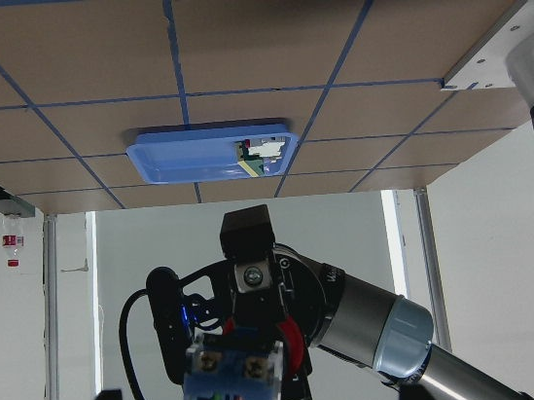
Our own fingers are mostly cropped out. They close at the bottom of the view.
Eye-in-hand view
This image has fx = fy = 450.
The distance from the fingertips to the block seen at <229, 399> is 2.4 cm.
